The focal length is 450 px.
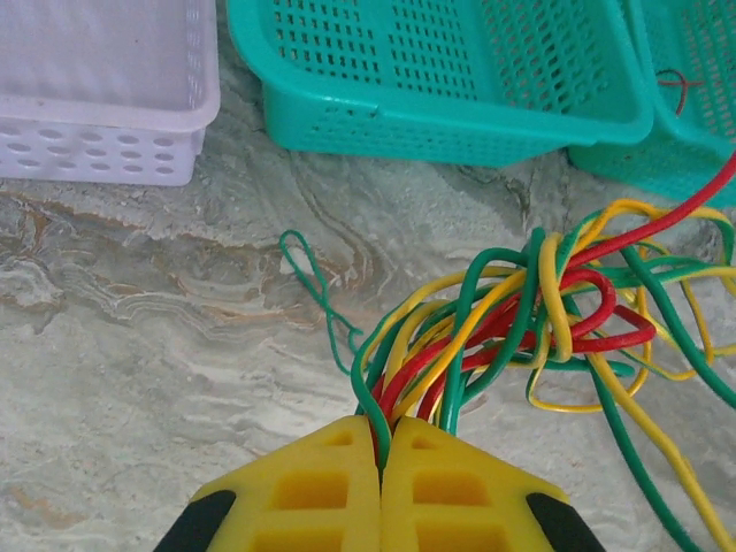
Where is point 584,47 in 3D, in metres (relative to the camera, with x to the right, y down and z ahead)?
(0.149, -0.162, 0.316)

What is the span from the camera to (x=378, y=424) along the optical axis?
0.273 feet

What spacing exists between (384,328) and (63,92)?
25.6 cm

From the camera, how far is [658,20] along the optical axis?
54.1cm

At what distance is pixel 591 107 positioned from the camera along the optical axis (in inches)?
12.12

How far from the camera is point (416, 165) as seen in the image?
335 millimetres

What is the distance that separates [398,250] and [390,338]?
21.1 cm

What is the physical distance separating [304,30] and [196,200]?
15.7 cm

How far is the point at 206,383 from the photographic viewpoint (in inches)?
9.33

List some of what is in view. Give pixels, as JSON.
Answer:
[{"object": "red wire", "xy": [683, 84]}, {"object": "cables", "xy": [518, 321]}]

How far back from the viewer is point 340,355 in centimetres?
27.0

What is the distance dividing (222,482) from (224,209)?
0.732ft

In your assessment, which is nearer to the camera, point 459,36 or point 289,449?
point 289,449

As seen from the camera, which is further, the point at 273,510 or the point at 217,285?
the point at 217,285

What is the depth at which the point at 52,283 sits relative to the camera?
22.3cm

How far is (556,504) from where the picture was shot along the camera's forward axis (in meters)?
0.060

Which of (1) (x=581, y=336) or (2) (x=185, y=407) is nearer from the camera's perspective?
(1) (x=581, y=336)

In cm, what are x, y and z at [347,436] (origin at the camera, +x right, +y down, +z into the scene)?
(-0.5, 2.9, 8.2)
